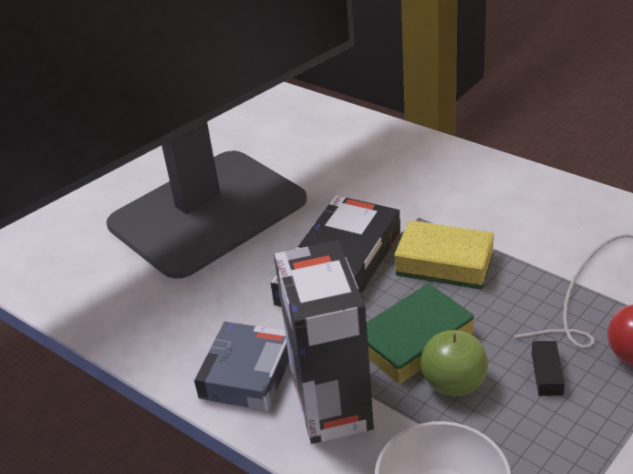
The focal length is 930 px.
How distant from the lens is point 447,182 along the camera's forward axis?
1195 mm

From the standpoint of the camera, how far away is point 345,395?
0.857 metres

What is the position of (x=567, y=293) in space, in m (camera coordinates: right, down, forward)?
(0.273, 0.061, 1.014)

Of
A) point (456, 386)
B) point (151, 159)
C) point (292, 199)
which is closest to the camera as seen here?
point (456, 386)

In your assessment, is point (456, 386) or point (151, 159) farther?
point (151, 159)

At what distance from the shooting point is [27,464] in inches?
71.27

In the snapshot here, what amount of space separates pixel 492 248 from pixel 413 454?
30.7 cm

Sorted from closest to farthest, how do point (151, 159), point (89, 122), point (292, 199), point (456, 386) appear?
1. point (456, 386)
2. point (89, 122)
3. point (292, 199)
4. point (151, 159)

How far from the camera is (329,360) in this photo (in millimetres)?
824

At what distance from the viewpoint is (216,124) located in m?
1.352

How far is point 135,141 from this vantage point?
41.50 inches

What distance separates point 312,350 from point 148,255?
37.2cm

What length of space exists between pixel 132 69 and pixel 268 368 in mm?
358

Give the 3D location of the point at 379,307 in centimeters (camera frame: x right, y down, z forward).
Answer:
(7.0, 7.8, 102.7)

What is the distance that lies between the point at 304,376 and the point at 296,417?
104 mm

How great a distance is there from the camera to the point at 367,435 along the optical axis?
0.893m

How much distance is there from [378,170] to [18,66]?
49.7 centimetres

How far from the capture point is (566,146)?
2485mm

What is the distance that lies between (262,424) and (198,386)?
0.075 meters

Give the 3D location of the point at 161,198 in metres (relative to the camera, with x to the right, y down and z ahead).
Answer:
(-0.201, -0.050, 1.205)

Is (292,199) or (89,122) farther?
(292,199)

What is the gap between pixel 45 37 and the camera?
0.921 m
